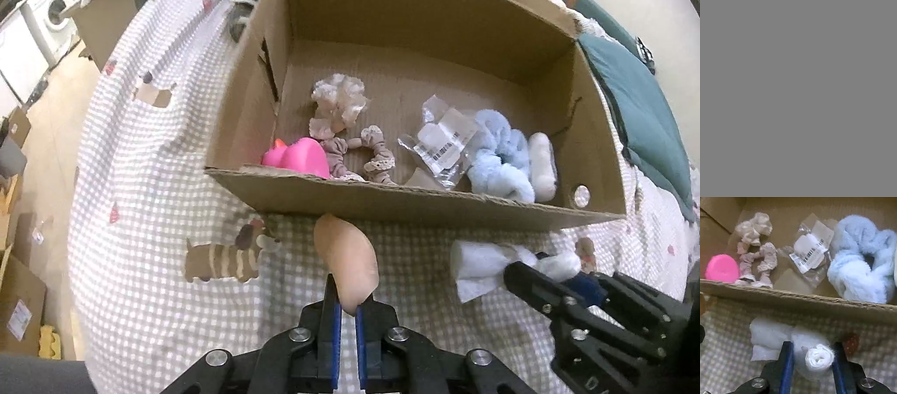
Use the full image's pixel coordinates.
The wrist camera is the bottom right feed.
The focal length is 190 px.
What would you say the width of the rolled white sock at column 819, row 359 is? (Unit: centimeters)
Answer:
About 1.7 centimeters
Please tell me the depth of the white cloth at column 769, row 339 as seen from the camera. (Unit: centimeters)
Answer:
About 12.9 centimeters
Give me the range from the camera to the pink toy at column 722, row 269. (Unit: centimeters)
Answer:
About 20.0 centimeters
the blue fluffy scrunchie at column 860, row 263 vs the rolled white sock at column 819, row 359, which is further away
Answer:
The blue fluffy scrunchie
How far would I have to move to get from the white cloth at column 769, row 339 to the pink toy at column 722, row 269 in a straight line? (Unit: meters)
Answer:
About 0.122 meters
